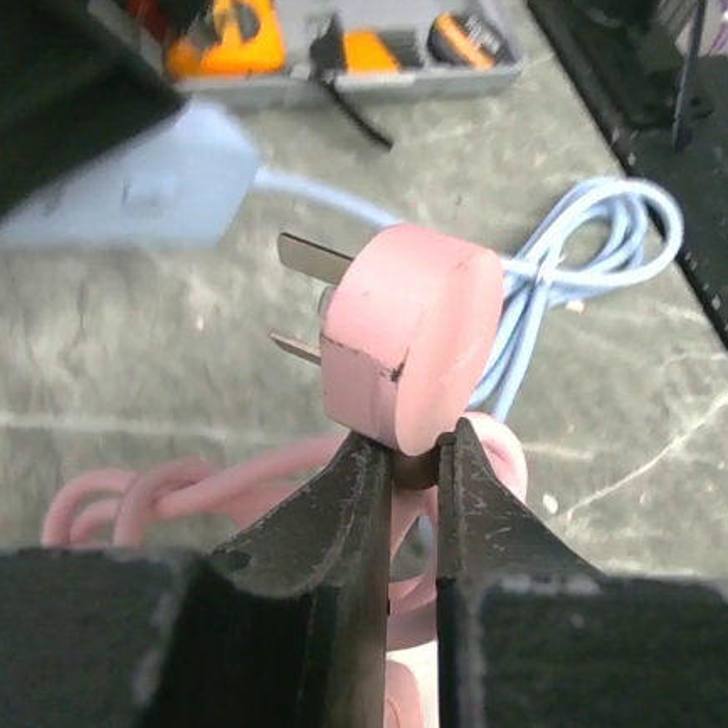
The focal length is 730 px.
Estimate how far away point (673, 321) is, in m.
0.387
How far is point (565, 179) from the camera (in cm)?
41.0
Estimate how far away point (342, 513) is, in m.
0.093
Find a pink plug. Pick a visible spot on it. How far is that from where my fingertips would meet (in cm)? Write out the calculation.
Where the fingertips would meet: at (423, 431), depth ≈ 14.9 cm
Pink plug: at (412, 298), depth ≈ 10.8 cm
Forward = object depth - fingertip depth = 10.8 - 14.9 = -4.1 cm
Right of the fingertips ≈ 0.0 cm
Down from the fingertips ≈ -2.4 cm
Total distance = √(forward² + right² + down²) = √((-4.1)² + 0.0² + (-2.4)²) = 4.8 cm
